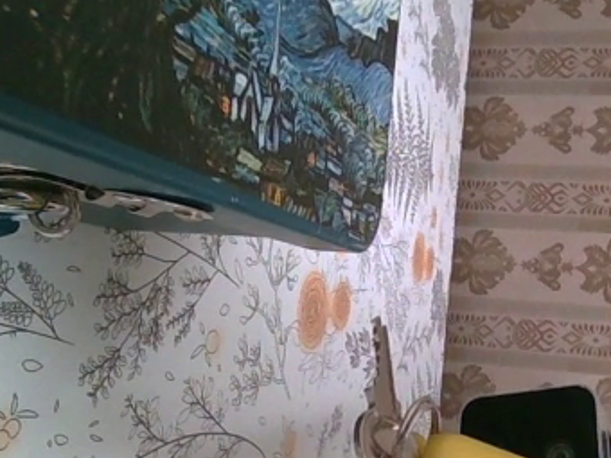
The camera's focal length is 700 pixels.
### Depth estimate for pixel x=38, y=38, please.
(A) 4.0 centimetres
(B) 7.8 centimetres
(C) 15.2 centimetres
B

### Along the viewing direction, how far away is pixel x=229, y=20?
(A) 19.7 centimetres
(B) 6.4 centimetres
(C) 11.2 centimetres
C

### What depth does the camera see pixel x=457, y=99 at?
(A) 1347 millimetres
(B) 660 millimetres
B

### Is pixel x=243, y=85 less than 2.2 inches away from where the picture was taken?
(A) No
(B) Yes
A

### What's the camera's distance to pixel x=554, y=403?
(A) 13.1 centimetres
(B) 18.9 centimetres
B

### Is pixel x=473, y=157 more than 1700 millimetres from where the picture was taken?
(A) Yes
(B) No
B

